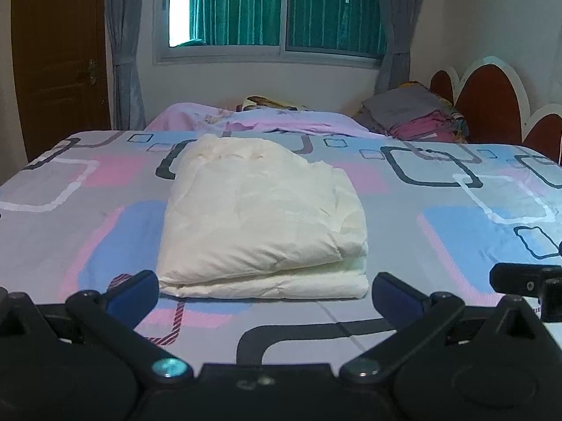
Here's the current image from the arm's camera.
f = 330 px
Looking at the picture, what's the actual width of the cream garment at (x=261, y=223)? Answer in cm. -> 28.7 centimetres
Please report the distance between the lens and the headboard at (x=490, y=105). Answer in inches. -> 59.0 inches
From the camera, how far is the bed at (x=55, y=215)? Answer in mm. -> 491 millimetres
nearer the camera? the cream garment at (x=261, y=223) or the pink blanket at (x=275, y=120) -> The cream garment
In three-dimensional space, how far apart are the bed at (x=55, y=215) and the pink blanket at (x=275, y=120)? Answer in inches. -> 31.2 inches
